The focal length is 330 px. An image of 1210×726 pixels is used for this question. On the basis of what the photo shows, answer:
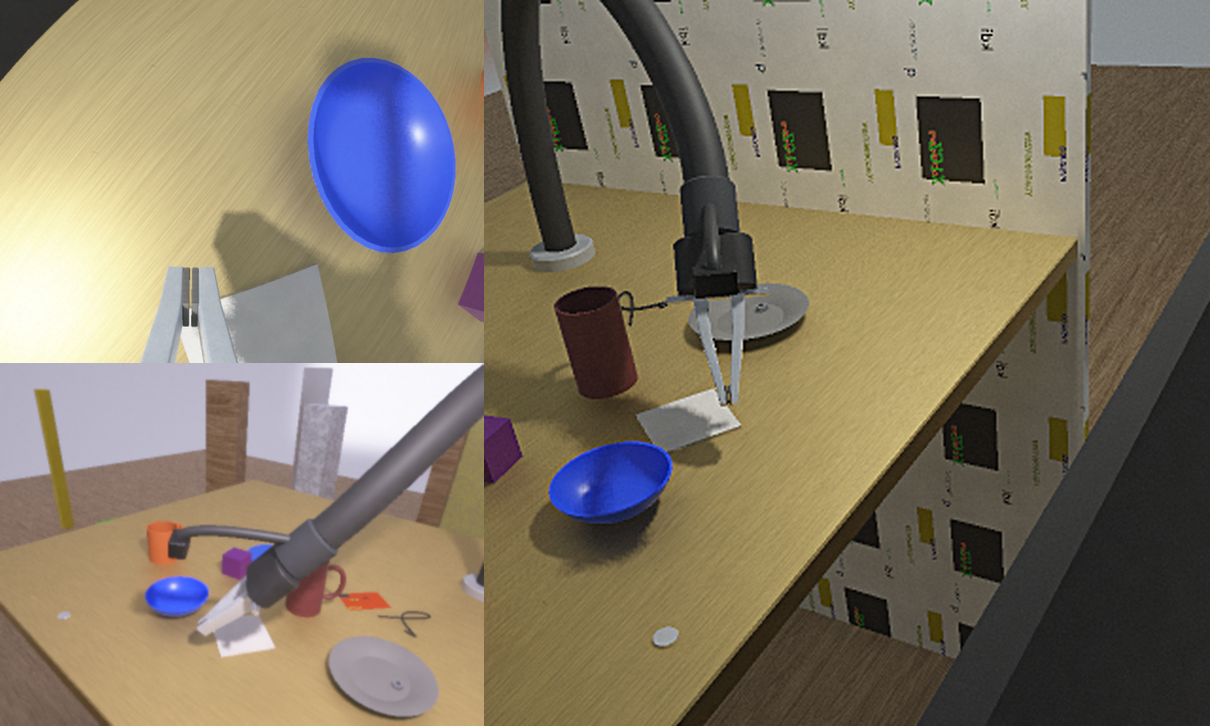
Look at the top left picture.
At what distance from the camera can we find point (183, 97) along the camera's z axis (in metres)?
0.177

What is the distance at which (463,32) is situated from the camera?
0.806 ft

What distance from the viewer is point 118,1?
173 mm

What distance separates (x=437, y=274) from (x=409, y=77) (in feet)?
0.460

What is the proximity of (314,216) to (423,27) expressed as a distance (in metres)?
0.194

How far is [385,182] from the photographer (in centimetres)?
19.8

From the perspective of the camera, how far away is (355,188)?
0.192 m

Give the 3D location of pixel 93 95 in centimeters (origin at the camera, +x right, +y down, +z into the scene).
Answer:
(-8.2, -5.0, 16.5)

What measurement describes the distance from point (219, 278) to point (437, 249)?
0.538 ft

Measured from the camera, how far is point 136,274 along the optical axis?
162 millimetres

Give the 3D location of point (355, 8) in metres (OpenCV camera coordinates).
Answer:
(0.089, -0.128, 0.213)

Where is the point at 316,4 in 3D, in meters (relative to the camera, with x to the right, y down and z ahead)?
(0.057, -0.125, 0.205)

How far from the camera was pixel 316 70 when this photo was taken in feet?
0.651

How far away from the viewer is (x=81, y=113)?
16.3 cm

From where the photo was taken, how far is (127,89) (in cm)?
17.0

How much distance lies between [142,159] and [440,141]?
189 millimetres

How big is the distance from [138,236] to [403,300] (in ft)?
0.596
